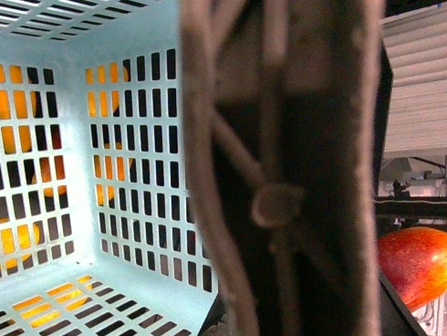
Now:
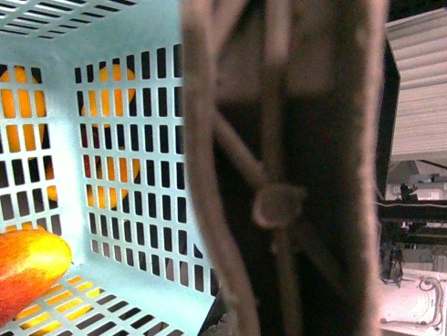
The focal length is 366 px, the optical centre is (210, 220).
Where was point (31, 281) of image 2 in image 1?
moved
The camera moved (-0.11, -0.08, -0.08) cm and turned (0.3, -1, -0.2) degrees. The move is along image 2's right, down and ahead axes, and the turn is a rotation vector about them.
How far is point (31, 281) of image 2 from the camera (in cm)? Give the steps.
Match in image 1: it moved, so can't triangulate
Estimated depth ≈ 25.2 cm
